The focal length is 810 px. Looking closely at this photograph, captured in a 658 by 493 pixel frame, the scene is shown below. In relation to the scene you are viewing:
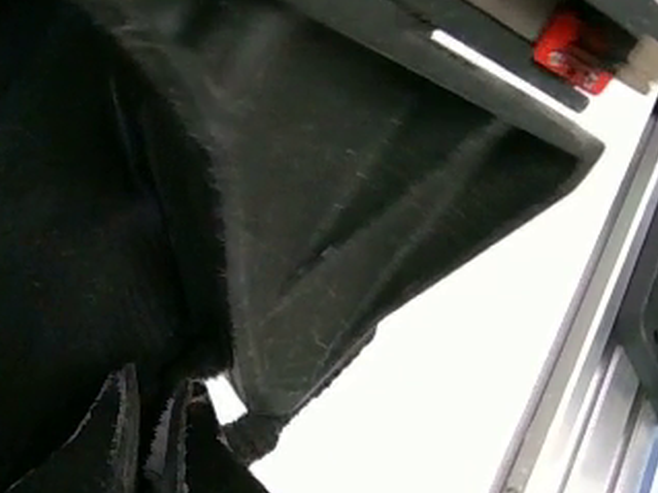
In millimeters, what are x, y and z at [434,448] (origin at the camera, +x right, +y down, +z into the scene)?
(30, 59, 239)

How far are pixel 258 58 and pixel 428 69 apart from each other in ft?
0.07

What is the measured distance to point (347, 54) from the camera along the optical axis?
0.11 metres

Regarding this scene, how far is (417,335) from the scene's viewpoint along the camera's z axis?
9.57 inches

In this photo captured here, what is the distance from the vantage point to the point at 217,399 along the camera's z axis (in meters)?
0.18

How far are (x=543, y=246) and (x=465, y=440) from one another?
0.303ft

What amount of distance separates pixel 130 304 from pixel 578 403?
0.21m

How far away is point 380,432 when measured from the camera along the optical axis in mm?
221

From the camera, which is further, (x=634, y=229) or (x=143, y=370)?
(x=634, y=229)

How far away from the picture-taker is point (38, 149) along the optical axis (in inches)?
5.75

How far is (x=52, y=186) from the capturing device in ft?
0.48

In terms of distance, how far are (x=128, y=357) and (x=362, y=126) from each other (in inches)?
2.59

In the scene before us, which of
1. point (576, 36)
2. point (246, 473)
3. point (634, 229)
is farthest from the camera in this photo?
point (634, 229)

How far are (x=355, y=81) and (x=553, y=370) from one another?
8.41 inches

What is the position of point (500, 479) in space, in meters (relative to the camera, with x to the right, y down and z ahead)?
(0.054, 0.075, 0.265)

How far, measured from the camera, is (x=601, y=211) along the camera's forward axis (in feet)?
1.17

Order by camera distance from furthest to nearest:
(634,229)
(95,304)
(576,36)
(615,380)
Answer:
(634,229), (615,380), (95,304), (576,36)

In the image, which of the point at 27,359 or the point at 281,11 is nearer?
the point at 281,11

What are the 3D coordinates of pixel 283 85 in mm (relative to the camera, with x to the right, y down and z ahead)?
(-6, -21, 108)

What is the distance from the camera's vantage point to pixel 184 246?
16.0 cm

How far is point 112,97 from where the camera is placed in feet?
0.52

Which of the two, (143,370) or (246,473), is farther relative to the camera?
(143,370)

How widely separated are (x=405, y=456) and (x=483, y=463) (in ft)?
0.13
